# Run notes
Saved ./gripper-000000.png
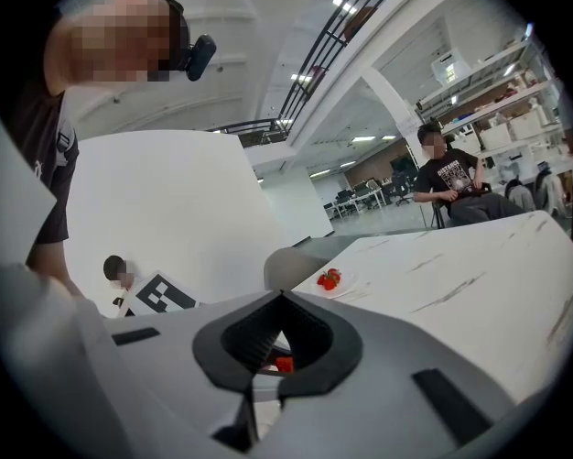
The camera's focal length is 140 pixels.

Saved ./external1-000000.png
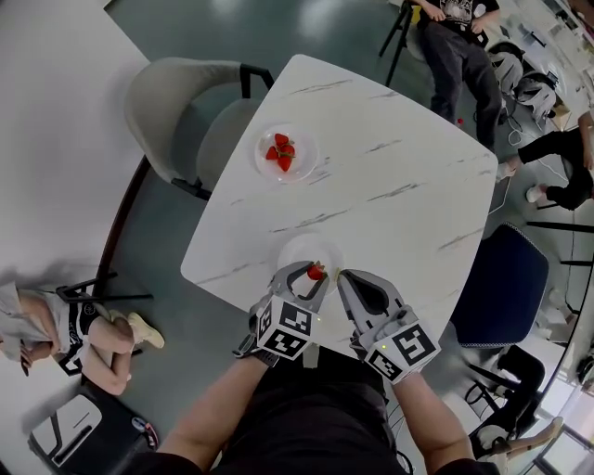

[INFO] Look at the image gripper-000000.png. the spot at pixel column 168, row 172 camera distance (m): 0.993
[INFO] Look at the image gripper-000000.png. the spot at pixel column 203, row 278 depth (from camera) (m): 1.015
